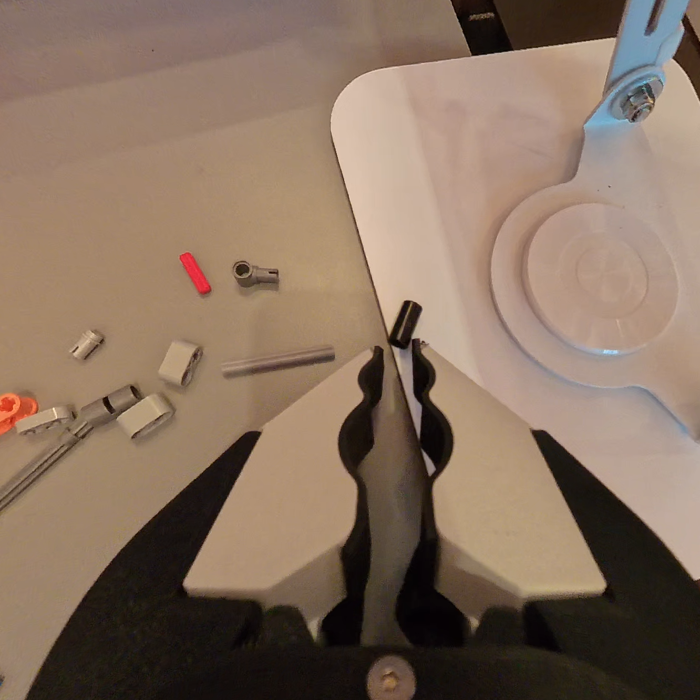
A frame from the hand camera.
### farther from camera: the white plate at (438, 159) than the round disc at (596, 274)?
Yes.

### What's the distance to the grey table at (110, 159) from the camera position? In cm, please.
Approx. 18.2cm.

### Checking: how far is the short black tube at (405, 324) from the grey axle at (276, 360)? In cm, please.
Approx. 4.8cm.

